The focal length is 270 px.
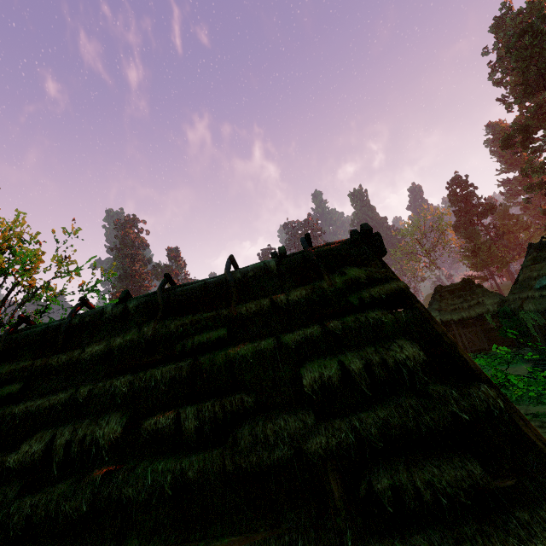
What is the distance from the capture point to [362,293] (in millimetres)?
4859

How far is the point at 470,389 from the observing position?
3170 mm

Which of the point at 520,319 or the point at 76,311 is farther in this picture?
the point at 520,319

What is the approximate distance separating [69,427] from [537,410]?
696 inches

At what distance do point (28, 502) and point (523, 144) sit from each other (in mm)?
57208

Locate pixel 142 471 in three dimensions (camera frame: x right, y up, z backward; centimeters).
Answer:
(-157, -239, -329)

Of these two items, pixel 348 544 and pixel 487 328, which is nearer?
pixel 348 544

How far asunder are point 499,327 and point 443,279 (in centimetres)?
4489

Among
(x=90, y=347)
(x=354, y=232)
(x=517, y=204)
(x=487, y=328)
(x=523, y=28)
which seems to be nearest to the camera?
(x=90, y=347)

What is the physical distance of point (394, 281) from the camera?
491 centimetres

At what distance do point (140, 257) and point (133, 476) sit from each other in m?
70.5

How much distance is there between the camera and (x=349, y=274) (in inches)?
211

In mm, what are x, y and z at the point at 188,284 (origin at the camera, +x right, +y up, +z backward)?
(-2055, -282, -6676)

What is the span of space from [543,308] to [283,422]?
25004 mm

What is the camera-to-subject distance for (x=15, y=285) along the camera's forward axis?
11977 mm

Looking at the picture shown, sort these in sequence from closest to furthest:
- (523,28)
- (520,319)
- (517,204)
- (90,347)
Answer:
(90,347), (520,319), (523,28), (517,204)

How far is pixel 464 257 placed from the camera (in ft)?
174

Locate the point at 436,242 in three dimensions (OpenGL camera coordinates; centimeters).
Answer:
(3845, 713, -6425)

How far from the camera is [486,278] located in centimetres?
5072

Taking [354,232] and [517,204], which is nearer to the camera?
[354,232]

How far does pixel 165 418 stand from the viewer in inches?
151

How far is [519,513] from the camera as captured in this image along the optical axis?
2.26 meters

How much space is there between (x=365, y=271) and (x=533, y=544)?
3.90m
